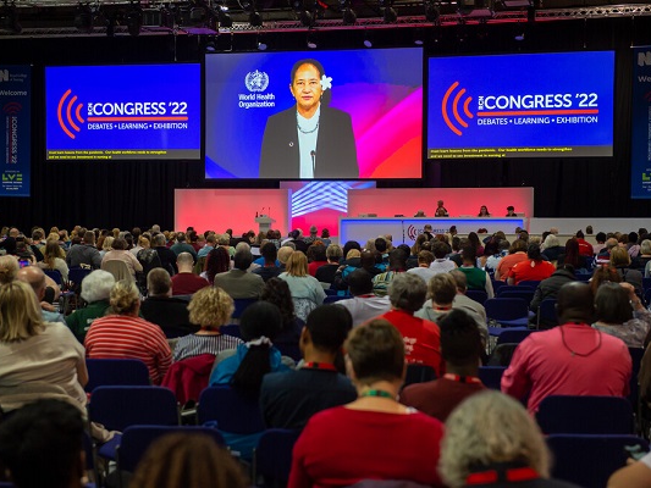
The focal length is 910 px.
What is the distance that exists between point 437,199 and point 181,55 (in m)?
7.31

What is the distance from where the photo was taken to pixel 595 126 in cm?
1823

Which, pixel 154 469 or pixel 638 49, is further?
pixel 638 49

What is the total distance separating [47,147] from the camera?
68.2 feet

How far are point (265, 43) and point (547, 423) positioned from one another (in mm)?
18586

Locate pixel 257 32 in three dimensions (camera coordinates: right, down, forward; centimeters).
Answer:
(-158, -490, 2093)

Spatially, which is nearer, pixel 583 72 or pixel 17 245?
pixel 17 245

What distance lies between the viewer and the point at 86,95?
20.4m

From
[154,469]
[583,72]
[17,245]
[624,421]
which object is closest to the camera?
[154,469]

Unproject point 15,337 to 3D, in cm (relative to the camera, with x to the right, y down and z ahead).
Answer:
(-139, 42, 405)

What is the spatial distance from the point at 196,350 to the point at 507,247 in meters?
8.80

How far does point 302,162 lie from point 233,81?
2.38m

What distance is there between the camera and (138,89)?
66.6 feet

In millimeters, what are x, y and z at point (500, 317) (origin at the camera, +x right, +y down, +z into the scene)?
(1597, 676, 8325)

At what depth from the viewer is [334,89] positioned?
64.2ft

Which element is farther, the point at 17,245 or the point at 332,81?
the point at 332,81

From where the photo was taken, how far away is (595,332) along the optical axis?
4.39 m

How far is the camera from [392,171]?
1945 cm

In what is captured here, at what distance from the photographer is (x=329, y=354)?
11.6 feet

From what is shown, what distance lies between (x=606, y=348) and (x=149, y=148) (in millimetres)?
16997

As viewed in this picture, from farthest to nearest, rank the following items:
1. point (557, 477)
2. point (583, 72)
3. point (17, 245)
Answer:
point (583, 72)
point (17, 245)
point (557, 477)

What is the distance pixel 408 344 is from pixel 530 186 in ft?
53.7

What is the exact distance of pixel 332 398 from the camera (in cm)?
346
